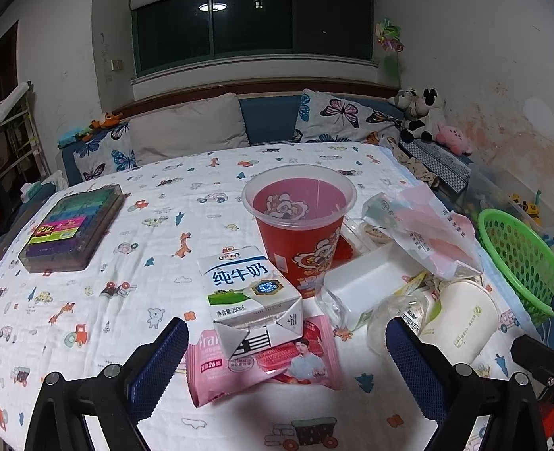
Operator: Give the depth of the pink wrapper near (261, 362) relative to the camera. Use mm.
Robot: 155 millimeters.
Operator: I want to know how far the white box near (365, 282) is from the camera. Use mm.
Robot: 254 millimeters.
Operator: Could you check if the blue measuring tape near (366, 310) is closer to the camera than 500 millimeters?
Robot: Not found.
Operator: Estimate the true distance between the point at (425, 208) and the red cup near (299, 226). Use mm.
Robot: 106 millimeters.
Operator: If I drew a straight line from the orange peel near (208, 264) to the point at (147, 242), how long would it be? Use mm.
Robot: Not found.
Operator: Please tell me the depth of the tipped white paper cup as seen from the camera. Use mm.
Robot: 143 millimeters.
